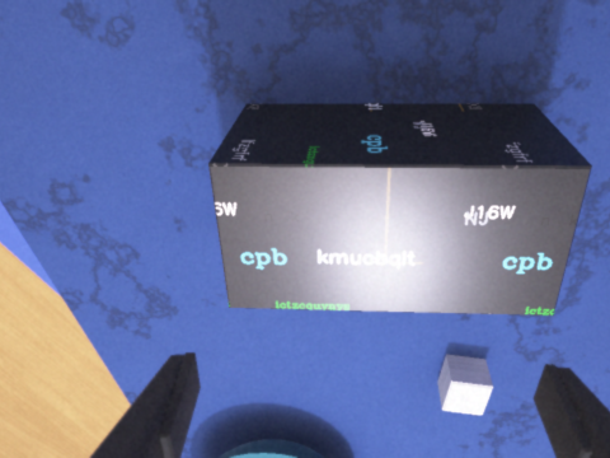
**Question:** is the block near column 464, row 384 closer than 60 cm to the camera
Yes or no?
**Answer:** yes

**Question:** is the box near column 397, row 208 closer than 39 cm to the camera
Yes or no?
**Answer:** yes

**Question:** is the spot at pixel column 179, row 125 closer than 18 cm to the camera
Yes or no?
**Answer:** no

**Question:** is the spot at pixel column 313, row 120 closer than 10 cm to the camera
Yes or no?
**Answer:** no

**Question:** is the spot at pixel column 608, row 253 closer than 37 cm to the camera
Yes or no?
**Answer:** yes

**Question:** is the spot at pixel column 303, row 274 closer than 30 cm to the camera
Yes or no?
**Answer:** yes

